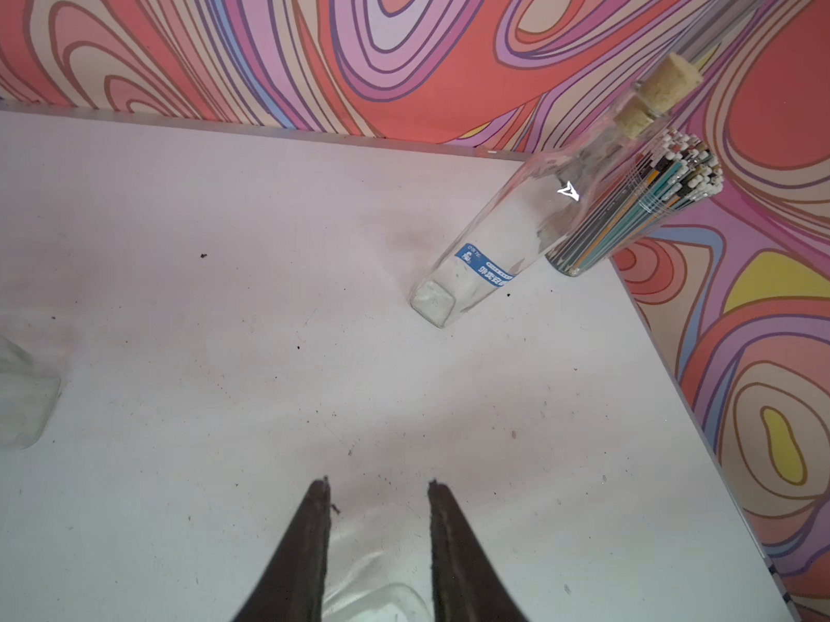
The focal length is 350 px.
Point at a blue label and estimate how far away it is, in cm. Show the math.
Position in the image: (482, 265)
Edge pixels: (461, 249), (505, 282)
Apparent size = √((505 - 461)² + (282 - 249)²) = 55 px
Real size ≈ 4.7 cm
Distance = focal length · real size / apparent size = 350 · 4.7 / 55 = 29.9 cm
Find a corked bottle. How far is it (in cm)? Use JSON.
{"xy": [516, 231], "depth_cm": 26.9}
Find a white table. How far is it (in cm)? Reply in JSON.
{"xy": [197, 226], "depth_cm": 34.8}
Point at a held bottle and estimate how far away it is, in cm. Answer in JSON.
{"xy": [376, 599], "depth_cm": 27.0}
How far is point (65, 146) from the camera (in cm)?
33.4
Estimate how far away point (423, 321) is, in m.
0.40
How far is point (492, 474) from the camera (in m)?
0.35
